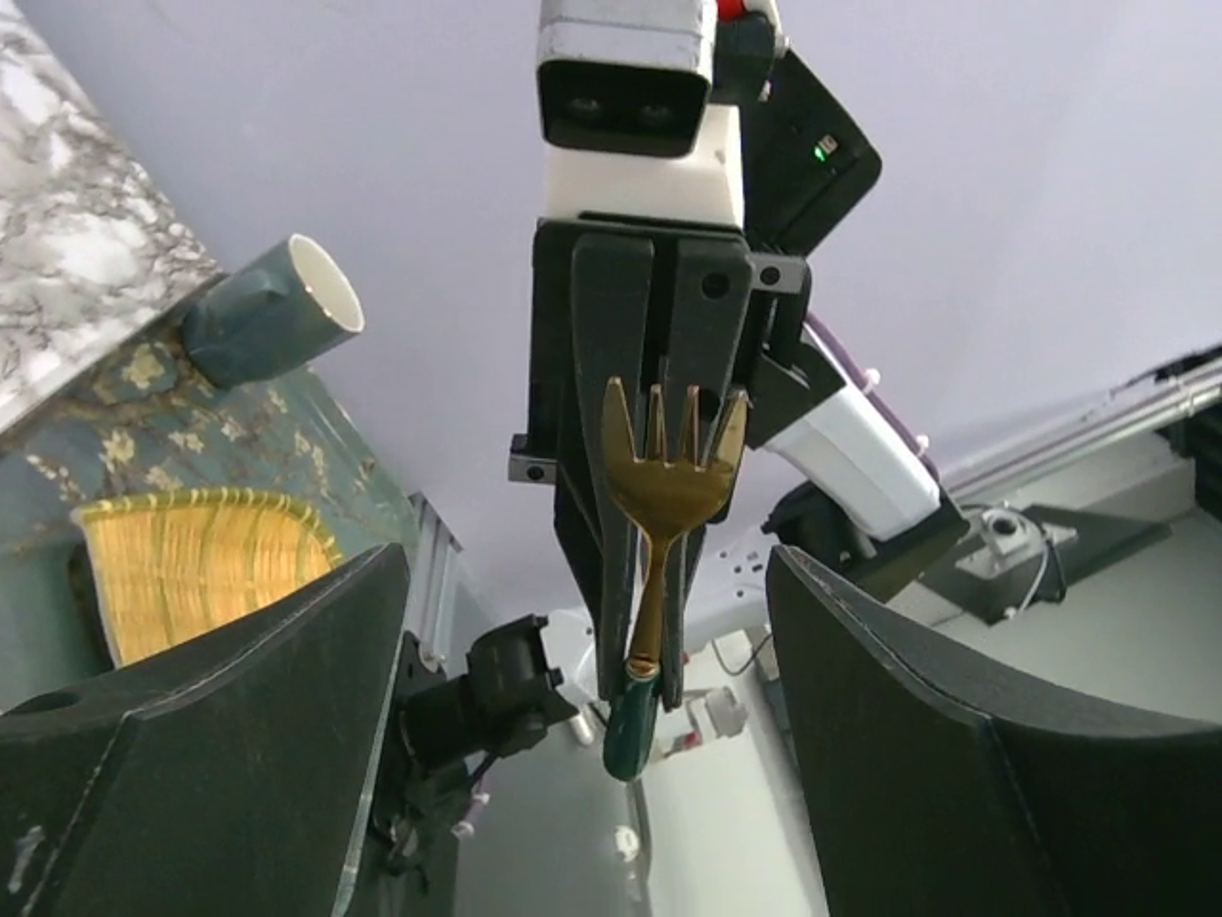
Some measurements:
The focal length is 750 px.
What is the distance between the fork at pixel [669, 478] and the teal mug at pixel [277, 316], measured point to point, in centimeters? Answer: 43.6 cm
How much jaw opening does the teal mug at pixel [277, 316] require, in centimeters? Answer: 7.7 cm
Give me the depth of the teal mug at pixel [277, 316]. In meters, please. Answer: 0.521 m
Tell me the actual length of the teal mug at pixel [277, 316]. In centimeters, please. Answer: 12.8 cm
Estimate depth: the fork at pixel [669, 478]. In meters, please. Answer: 0.180 m
